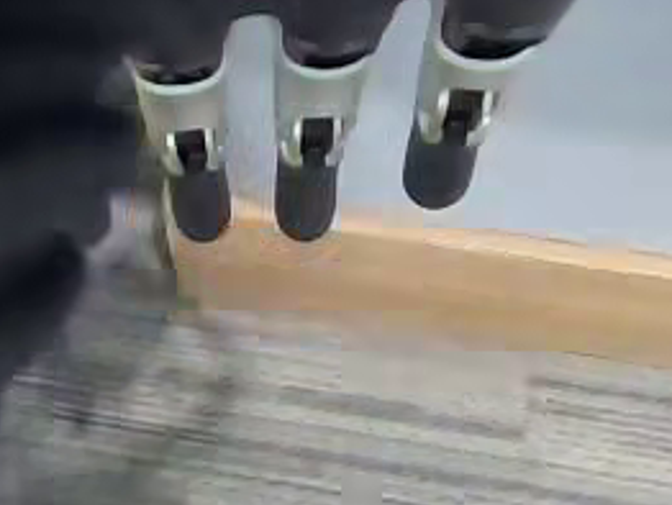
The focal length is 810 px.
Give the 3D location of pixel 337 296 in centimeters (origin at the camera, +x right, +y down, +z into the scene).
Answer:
(-0.1, 3.1, 58.1)

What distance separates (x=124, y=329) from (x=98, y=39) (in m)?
0.557

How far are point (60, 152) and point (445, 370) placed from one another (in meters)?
0.591

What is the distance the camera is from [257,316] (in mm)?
625

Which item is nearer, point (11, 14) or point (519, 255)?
point (11, 14)

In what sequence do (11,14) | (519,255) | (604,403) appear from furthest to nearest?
(604,403) → (519,255) → (11,14)

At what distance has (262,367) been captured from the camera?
609mm

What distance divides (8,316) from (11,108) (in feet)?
0.059

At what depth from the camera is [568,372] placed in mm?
658

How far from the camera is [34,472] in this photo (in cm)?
55.9

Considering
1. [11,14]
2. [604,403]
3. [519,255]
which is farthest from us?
[604,403]

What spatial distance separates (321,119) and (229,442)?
18.11 inches

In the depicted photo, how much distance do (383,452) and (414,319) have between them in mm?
100

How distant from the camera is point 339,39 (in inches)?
5.03

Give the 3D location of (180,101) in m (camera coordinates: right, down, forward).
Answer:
(-0.028, -0.027, 0.146)

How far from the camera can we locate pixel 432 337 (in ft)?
2.114

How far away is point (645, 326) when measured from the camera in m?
0.583

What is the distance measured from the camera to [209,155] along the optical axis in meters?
0.170

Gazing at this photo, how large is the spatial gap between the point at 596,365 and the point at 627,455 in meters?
0.068

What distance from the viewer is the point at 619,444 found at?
64.6 centimetres

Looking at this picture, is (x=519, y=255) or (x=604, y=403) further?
(x=604, y=403)

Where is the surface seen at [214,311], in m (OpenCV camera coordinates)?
(-0.094, 0.046, 0.620)
